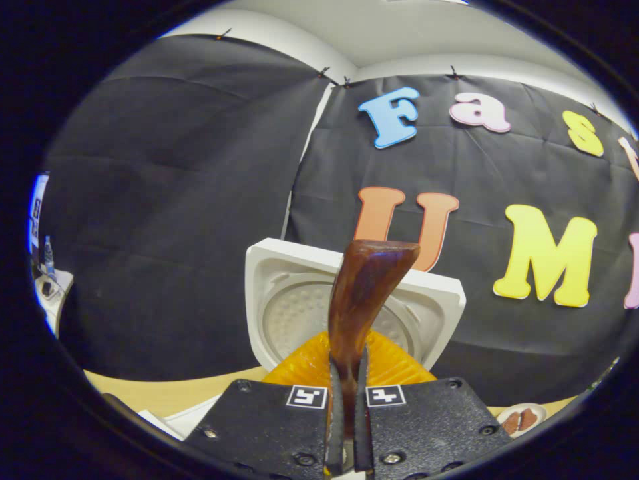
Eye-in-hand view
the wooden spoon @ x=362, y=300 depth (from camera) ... 8.5cm
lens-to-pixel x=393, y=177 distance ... 63.0cm
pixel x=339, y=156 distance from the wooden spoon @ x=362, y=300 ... 76.0cm
